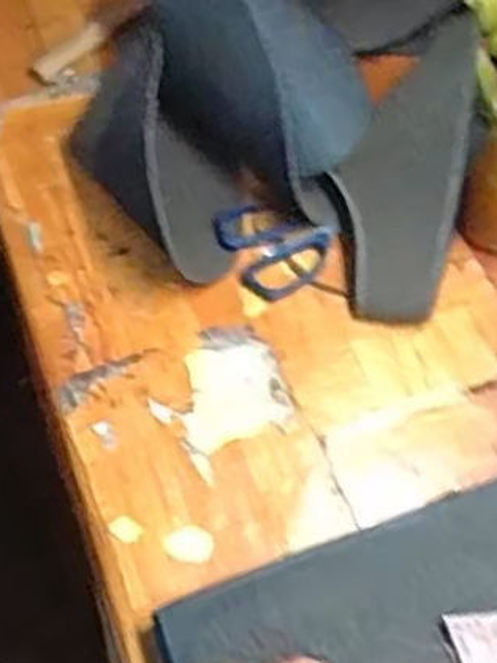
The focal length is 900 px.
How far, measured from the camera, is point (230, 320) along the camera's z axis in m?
0.686

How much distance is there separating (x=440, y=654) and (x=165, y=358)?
0.853 feet

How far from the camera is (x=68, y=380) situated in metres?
0.656

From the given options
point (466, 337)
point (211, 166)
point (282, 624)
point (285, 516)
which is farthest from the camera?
point (211, 166)

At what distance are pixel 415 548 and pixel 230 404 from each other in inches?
6.07

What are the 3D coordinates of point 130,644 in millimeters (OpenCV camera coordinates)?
(-74, 192, 581)

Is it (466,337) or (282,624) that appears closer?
(282,624)

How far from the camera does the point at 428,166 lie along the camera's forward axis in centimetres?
70.3

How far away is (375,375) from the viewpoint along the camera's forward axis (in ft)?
2.213

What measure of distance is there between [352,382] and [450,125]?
212 mm

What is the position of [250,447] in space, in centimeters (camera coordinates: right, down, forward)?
(0.1, 7.9, 64.2)

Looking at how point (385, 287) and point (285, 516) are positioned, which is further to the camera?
point (385, 287)

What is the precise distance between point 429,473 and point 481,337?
0.111 m

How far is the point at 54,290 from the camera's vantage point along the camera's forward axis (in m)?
0.691

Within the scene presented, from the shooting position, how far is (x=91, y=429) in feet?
2.113

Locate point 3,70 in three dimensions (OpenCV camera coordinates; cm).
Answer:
(-22.6, -24.1, 79.8)

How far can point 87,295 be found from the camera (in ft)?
2.246

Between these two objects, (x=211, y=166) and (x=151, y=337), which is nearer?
(x=151, y=337)

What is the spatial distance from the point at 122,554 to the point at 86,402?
4.32 inches

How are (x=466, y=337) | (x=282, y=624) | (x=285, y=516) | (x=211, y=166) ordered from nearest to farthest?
(x=282, y=624) → (x=285, y=516) → (x=466, y=337) → (x=211, y=166)

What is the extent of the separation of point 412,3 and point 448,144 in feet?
0.573

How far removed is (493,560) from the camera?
23.18 inches

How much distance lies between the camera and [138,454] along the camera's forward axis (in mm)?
636
